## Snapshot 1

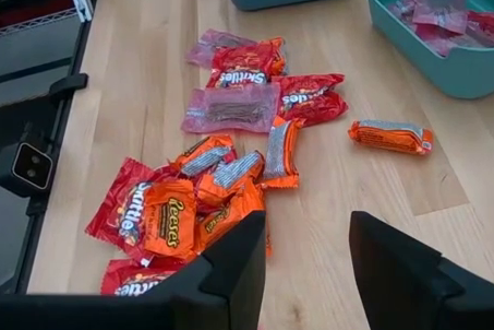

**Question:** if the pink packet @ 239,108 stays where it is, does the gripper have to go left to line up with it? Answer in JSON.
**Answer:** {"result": true}

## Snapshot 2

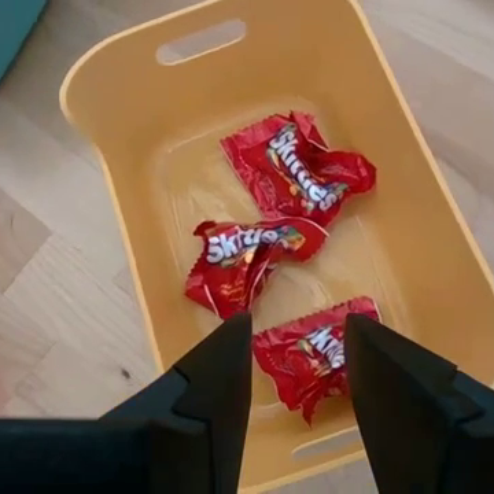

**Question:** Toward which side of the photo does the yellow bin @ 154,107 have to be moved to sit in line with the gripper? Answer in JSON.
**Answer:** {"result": "right"}

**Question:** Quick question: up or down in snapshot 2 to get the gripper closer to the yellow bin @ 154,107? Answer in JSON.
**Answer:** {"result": "up"}

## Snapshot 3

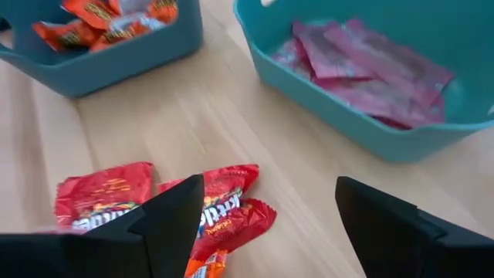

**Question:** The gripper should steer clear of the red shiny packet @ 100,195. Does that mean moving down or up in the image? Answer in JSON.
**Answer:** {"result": "up"}

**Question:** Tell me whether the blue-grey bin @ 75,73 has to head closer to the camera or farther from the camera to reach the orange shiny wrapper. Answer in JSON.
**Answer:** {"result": "closer"}

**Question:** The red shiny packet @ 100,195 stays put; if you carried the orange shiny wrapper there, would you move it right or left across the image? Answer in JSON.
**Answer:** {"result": "left"}

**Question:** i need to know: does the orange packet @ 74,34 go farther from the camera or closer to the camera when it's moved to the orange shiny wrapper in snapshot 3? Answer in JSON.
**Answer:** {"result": "closer"}

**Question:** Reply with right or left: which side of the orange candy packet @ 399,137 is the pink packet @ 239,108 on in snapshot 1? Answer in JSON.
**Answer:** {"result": "left"}

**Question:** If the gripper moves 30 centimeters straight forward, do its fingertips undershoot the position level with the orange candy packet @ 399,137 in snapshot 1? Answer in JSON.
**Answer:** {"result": false}

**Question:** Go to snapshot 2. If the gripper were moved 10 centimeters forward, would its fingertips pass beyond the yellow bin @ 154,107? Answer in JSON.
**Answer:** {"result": false}

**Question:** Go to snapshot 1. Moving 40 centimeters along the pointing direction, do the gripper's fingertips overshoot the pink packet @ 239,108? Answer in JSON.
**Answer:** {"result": true}

